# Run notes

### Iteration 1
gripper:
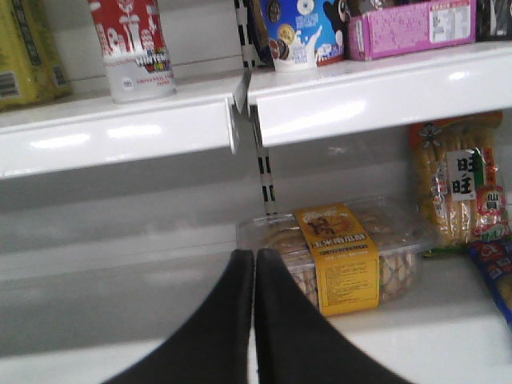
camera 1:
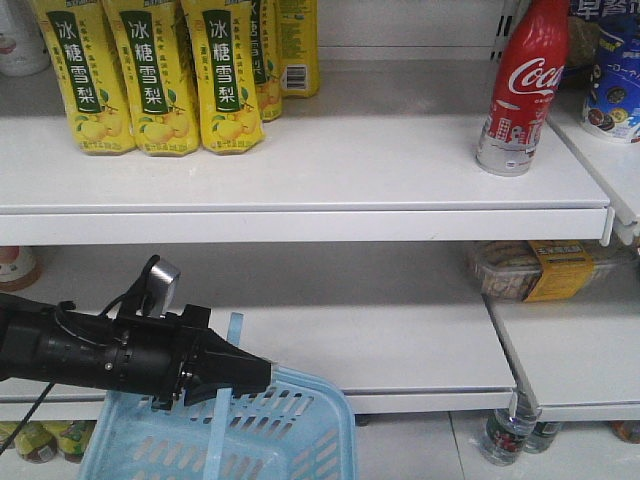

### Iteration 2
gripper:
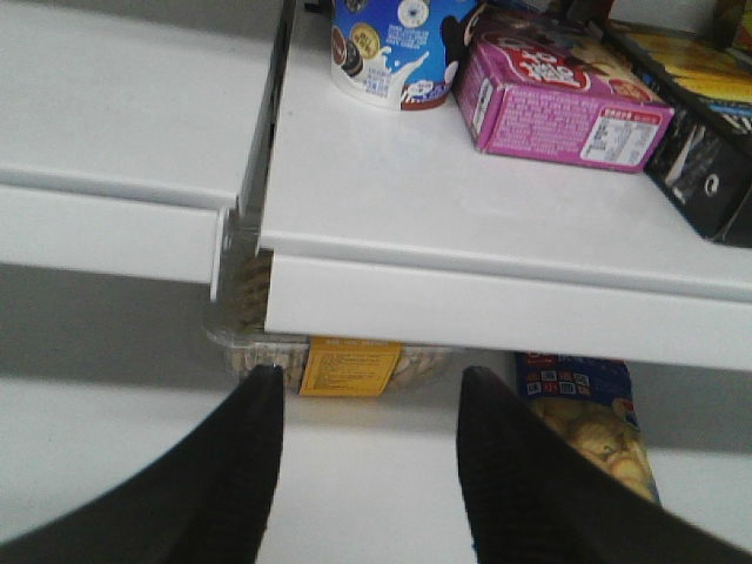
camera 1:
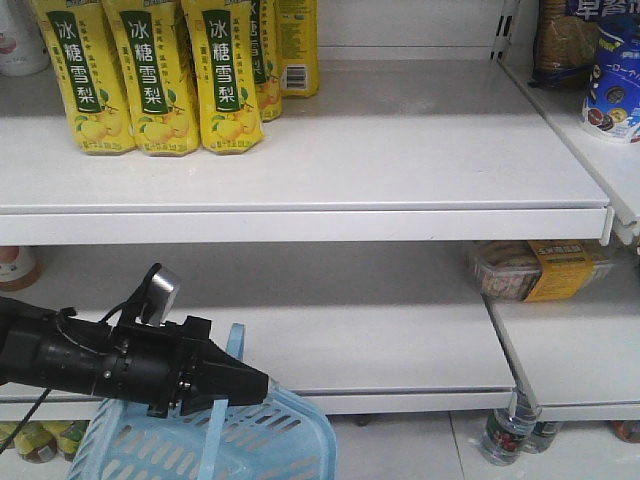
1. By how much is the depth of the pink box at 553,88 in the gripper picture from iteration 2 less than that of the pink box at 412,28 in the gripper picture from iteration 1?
4.4 centimeters
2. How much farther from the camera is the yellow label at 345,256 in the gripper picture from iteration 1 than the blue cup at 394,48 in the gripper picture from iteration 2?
16.4 centimeters
